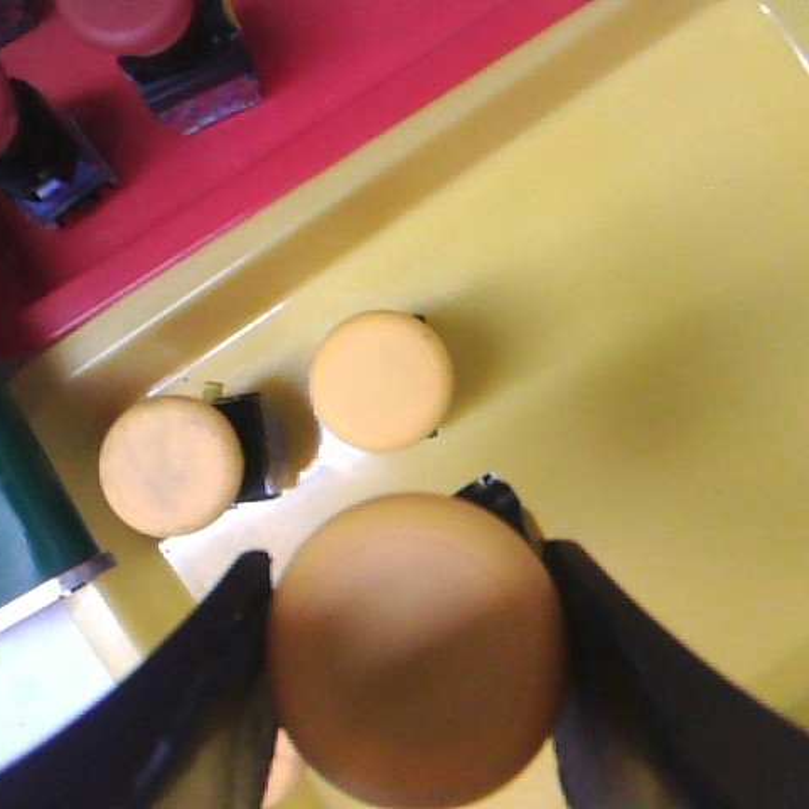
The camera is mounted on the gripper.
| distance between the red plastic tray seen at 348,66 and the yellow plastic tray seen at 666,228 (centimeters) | 13 |
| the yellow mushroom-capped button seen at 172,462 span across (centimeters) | 4 |
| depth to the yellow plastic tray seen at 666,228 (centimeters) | 29 |
